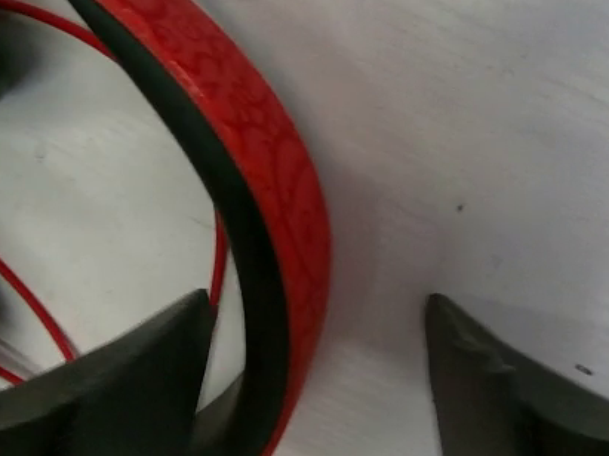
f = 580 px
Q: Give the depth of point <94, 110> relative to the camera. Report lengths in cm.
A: 16.7 cm.
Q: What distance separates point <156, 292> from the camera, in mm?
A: 180 mm.
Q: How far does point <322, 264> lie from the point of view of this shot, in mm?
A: 144 mm.
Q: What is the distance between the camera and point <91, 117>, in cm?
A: 16.8 cm.
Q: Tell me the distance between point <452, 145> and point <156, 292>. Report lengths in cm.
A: 10.0 cm.
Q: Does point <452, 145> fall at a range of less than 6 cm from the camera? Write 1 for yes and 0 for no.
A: 0
